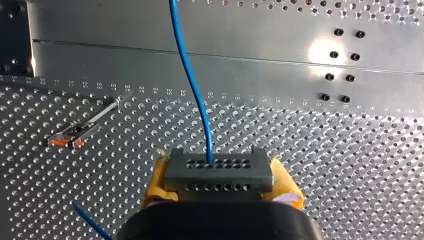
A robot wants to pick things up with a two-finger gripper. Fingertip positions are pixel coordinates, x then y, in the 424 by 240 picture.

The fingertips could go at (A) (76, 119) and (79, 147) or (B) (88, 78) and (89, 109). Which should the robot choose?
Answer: A

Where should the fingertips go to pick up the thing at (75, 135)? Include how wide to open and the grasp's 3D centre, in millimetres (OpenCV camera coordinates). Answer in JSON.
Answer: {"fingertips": [[73, 119], [76, 147]], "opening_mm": 31, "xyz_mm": [-145, 6, 318]}

